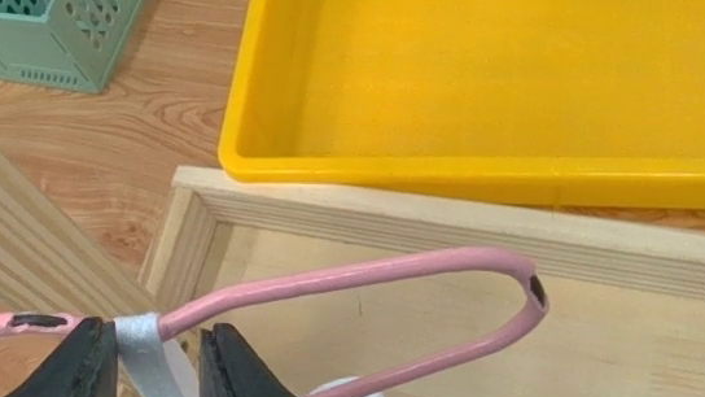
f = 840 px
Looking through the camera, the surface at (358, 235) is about 20 inches away.
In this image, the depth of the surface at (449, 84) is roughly 22 inches.
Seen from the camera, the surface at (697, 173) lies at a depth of 17 inches.
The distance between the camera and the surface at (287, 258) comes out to 21 inches.
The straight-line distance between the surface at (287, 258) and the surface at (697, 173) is 9 inches.
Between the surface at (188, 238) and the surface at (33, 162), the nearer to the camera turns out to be the surface at (188, 238).
